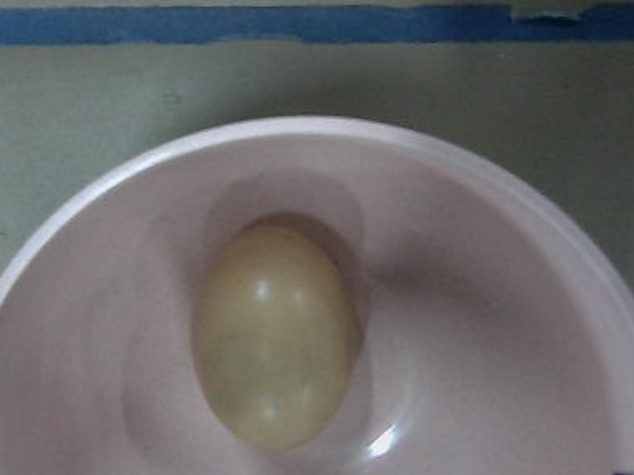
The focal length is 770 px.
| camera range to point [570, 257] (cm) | 15.3 |
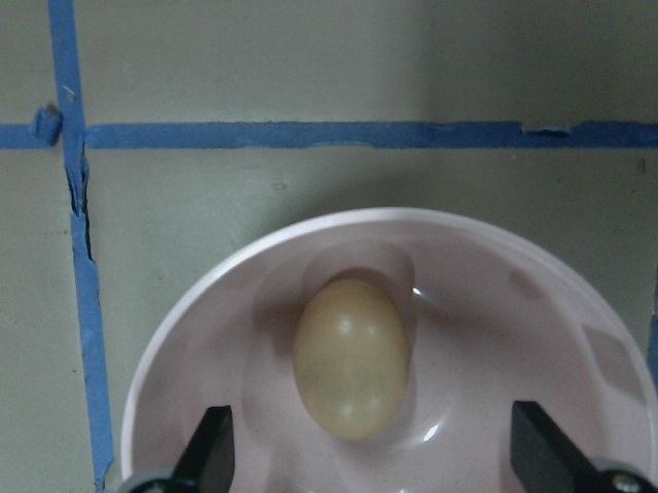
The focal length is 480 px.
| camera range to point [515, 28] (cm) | 17.6 |
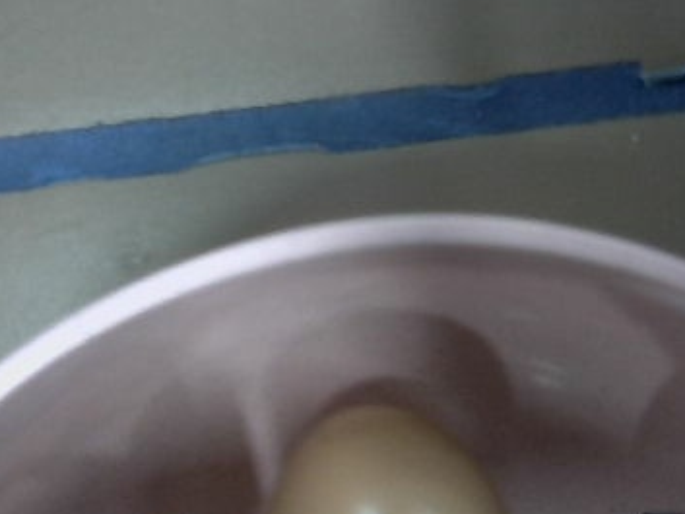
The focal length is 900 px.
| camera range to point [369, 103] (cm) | 15.9 |
